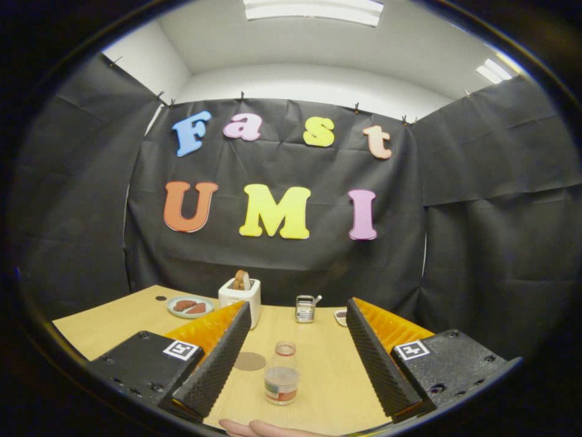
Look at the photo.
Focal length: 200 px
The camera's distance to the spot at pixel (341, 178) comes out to 41.2 inches.
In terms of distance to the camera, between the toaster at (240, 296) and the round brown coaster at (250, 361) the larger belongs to the toaster.
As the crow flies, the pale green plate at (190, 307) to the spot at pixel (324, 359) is 22.0 inches.
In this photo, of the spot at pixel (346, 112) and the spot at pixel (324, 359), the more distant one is the spot at pixel (346, 112).
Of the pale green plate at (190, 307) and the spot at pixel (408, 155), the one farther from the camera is the spot at pixel (408, 155).
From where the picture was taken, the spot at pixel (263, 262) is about 36.8 inches away.
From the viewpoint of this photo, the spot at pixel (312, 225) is 38.6 inches away.
